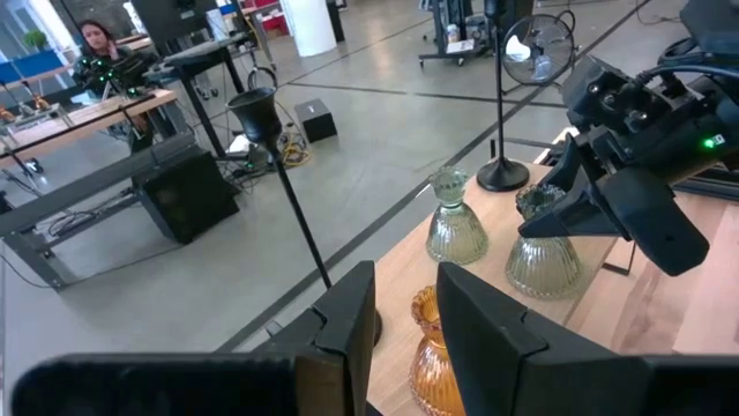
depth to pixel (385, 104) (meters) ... 3.51
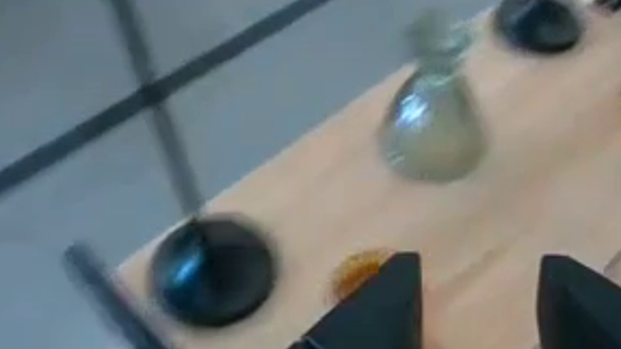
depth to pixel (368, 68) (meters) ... 1.89
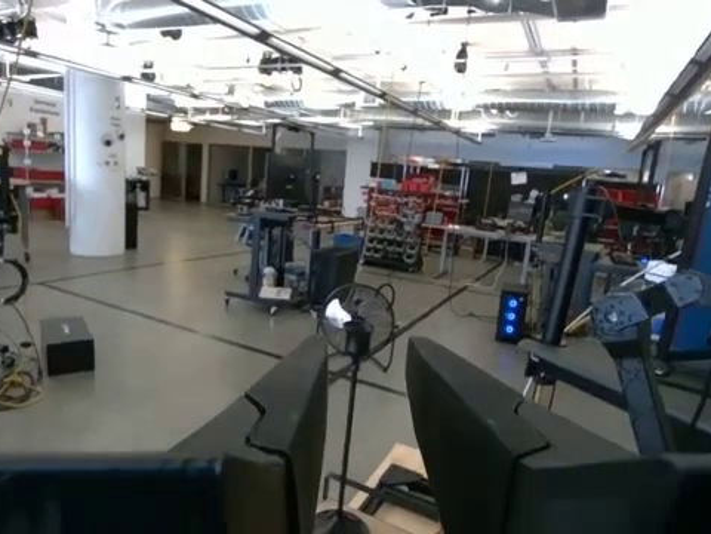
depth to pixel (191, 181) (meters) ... 5.82
